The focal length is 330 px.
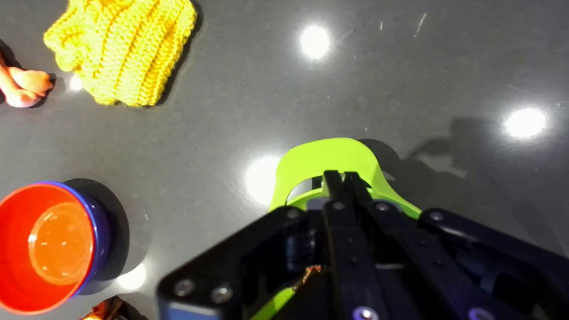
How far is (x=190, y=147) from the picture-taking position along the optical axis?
0.389m

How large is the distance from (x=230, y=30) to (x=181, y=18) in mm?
55

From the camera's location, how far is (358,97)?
1.144ft

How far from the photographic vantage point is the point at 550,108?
1.017 ft

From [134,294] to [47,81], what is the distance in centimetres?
29.5

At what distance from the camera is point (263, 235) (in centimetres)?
10.7

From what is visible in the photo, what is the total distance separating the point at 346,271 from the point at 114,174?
1.312 feet

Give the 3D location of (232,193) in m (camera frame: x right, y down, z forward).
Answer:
(-0.061, 0.039, 0.378)

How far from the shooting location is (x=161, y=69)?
37.2cm

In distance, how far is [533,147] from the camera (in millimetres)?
312

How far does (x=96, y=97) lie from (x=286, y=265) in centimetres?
37.5

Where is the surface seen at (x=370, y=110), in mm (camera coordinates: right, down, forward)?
(90, -53, 346)

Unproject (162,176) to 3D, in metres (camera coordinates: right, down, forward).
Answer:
(-0.149, 0.020, 0.397)

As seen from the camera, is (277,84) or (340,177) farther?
(277,84)

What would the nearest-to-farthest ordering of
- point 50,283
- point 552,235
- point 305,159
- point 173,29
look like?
1. point 305,159
2. point 552,235
3. point 173,29
4. point 50,283

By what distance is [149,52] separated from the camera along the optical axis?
361 millimetres

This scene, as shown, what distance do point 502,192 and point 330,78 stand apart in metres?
0.205

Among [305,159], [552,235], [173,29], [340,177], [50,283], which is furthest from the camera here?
[50,283]

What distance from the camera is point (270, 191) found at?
14.49 inches

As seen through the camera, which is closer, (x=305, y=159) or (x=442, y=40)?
(x=305, y=159)

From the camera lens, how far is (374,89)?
34.5cm

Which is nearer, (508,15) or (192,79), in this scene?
(508,15)

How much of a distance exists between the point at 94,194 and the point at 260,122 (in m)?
0.237
